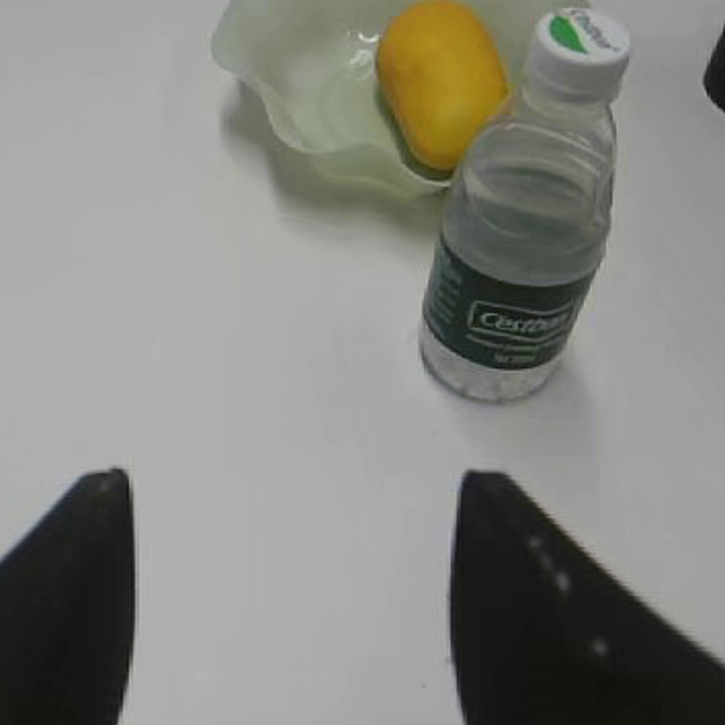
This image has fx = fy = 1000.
**Question:** Would it be wrong to say the bottle seen at 521,248 is in the right half of the picture?
1) yes 2) no
**Answer:** 2

**Question:** Is the bottle seen at 521,248 more likely than the white cap seen at 576,64 to fit entirely within the robot hand?
1) yes 2) no
**Answer:** 2

**Question:** If the camera may only move in a straight line, which of the white cap seen at 576,64 or the mango is the shorter trip to bump?
1) the white cap 2) the mango
**Answer:** 1

**Question:** Drag the white cap seen at 576,64 horizontally toward the nearest side edge of the frame. Which of its sides is at the front, right or left?
1) left 2) right
**Answer:** 2

**Question:** Looking at this photo's reflection in a mirror, which side of the picture is the bottle seen at 521,248 on, left or right?
1) right 2) left
**Answer:** 2

**Question:** If the camera fired its flash, would the mango catch less of that light than the white cap seen at 576,64?
1) no 2) yes
**Answer:** 2

